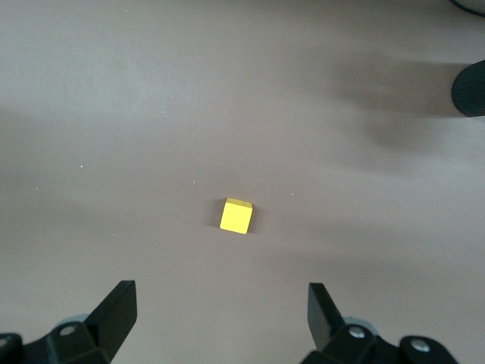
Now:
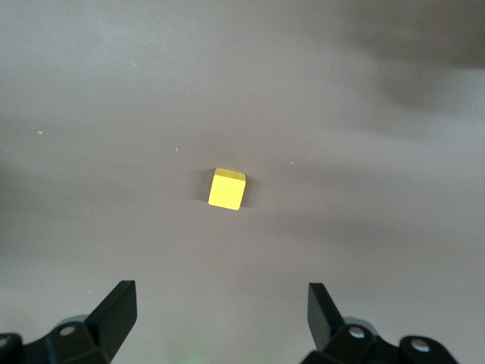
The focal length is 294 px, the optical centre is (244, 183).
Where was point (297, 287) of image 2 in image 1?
[299, 312]
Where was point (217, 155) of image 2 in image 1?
[228, 187]
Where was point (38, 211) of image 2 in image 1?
[71, 234]
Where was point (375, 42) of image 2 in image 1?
[358, 96]
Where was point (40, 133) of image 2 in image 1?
[81, 166]
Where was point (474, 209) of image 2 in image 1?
[457, 238]
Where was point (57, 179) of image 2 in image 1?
[91, 206]
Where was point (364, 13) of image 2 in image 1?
[348, 74]
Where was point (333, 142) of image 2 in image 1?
[327, 176]
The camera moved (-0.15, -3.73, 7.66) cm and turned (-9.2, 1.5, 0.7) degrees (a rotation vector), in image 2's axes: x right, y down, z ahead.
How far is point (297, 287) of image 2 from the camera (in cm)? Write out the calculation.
Match in image 1: (299, 312)
Lens distortion: small
Without the rotation = (299, 312) rotated by (9.2, -1.5, -0.7) degrees = (290, 258)
Shift in y = 258 - 287 = -29 px
Pixels from centre = 258 - 183 = 75 px
Depth = (focal length * move down - pixels from centre * move ahead) / shift = (294 * (-3.73) - 75 * 7.66) / (-29) = (-1096.62 - 574.5) / (-29) = -1671.12 / (-29) = 57.6 cm
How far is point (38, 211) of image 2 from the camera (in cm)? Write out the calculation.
Match in image 1: (71, 234)
Lens distortion: small
Without the rotation = (71, 234) rotated by (9.2, -1.5, -0.7) degrees = (64, 189)
Shift in x = 64 - 38 = 26 px
Pixels from centre = 64 - 244 = -180 px
Depth = (focal length * move right - pixels from centre * move ahead) / shift = (294 * (-0.15) - (-180) * 7.66) / 26 = (-44.1 - (-1378.8)) / 26 = 1334.7 / 26 = 51.3 cm
